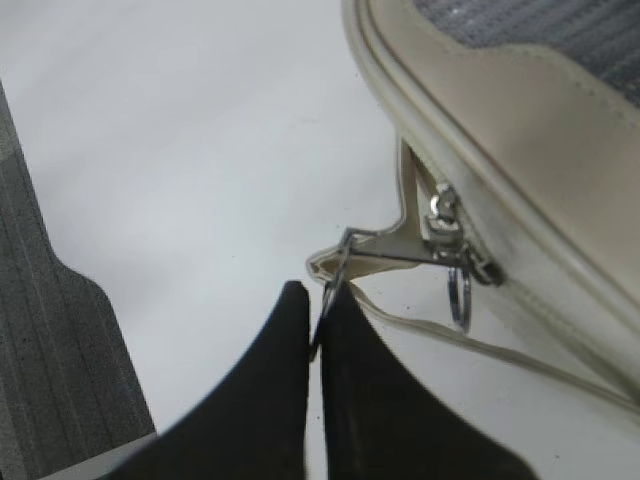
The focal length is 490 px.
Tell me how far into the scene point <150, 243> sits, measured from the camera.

226 millimetres

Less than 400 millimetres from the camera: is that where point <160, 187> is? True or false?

True

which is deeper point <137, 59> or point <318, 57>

Point <137, 59>

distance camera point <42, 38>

301 millimetres

